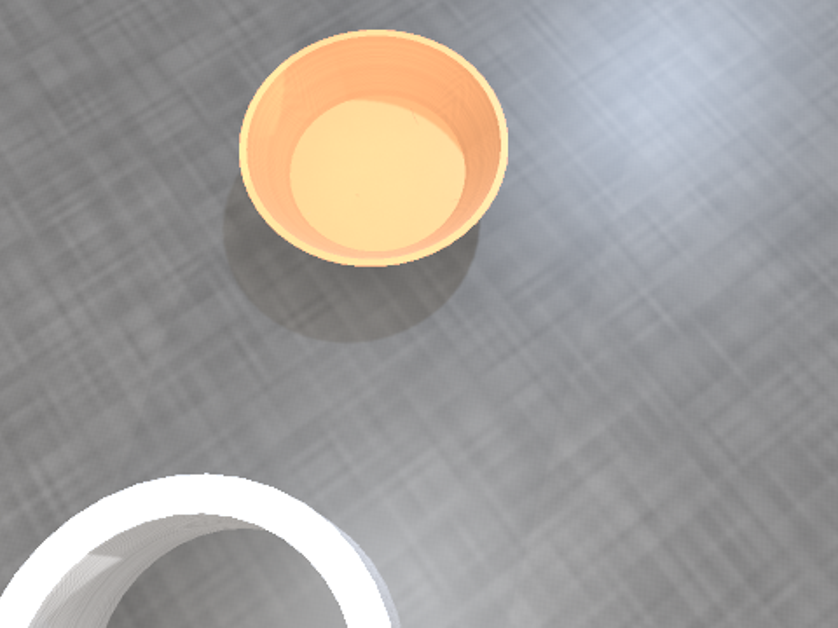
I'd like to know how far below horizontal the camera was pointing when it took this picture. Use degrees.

71

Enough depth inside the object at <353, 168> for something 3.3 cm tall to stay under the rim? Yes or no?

no

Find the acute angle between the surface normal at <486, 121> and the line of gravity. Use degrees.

62

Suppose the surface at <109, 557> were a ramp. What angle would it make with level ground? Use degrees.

90

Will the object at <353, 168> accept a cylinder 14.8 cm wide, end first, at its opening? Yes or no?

no

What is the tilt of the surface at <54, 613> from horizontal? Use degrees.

90

